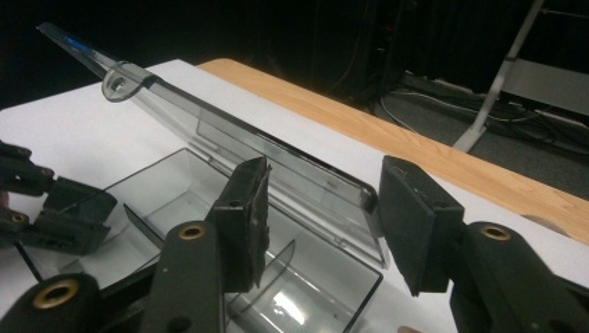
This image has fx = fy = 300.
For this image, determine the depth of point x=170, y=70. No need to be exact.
I'd say 481mm.
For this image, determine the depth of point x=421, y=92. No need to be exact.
I'd say 1876mm.
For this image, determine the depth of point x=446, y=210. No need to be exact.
I'd say 66mm.
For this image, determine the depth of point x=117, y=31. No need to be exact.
I'd say 677mm.
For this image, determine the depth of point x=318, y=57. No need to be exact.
I'd say 1500mm.
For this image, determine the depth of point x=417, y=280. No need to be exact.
I'd say 74mm.
